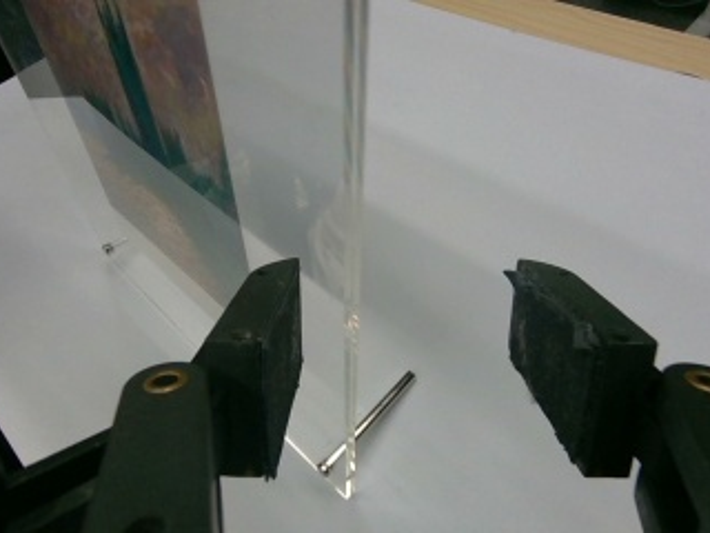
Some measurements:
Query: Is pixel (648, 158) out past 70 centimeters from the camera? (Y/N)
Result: N.
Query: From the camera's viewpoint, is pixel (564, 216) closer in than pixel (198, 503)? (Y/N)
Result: N.
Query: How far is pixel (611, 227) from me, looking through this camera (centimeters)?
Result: 30.3 centimeters.
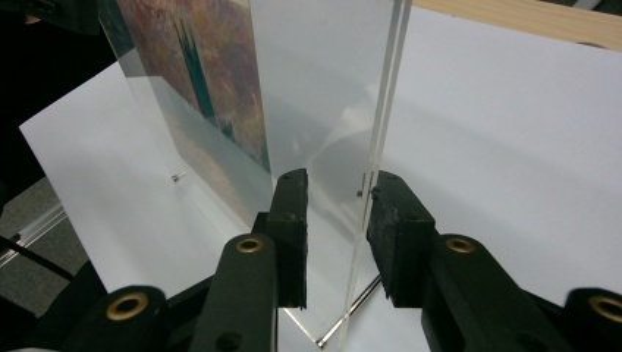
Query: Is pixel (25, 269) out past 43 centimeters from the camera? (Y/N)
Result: Y.
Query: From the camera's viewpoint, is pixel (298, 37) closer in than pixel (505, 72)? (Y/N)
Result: Y.
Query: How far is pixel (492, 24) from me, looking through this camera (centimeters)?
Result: 40.8 centimeters.
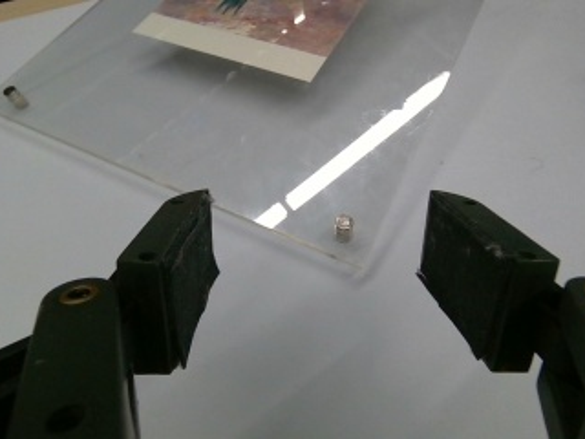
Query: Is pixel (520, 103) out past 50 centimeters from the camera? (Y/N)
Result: N.
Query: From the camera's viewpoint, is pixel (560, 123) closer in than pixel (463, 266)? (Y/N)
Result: N.
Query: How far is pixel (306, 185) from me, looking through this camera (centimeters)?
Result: 20.3 centimeters.
